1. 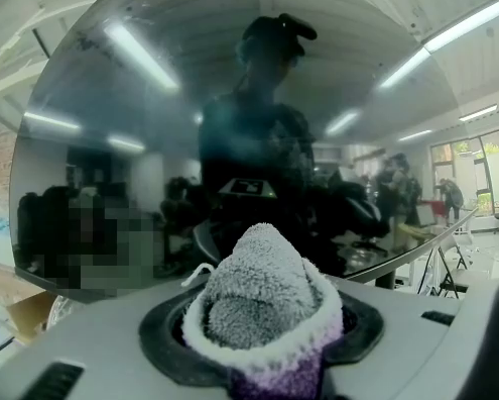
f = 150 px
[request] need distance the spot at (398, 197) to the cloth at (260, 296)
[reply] 0.185 meters
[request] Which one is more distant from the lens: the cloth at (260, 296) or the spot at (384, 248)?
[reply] the spot at (384, 248)
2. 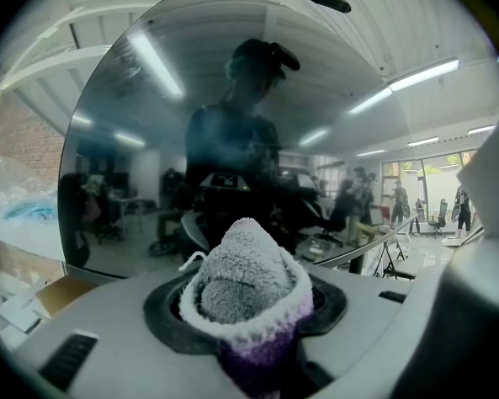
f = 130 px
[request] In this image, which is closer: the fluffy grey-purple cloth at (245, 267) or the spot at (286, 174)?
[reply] the fluffy grey-purple cloth at (245, 267)
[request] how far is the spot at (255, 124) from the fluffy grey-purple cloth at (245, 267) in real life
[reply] 0.115 meters
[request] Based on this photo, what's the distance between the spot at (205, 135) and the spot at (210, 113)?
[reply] 0.022 meters
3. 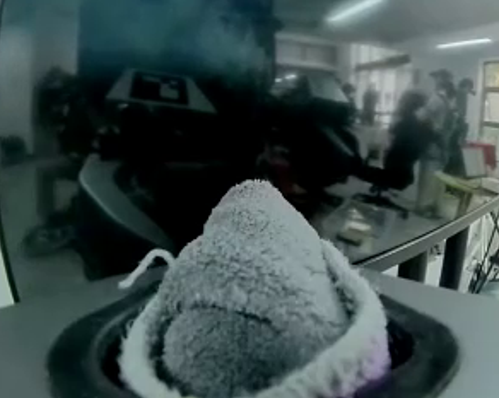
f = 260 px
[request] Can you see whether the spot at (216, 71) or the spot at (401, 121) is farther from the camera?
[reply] the spot at (401, 121)
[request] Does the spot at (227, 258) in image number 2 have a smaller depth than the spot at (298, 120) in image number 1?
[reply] yep
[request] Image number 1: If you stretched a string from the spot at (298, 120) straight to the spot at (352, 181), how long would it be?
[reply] 0.074 meters
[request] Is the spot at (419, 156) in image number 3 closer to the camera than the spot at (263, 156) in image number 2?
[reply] nope
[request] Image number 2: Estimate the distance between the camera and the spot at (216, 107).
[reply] 0.096 meters
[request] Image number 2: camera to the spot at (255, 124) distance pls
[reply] 0.109 meters
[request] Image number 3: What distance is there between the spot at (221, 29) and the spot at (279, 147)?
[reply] 0.057 meters
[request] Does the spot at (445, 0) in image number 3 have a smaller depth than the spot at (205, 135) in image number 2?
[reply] nope
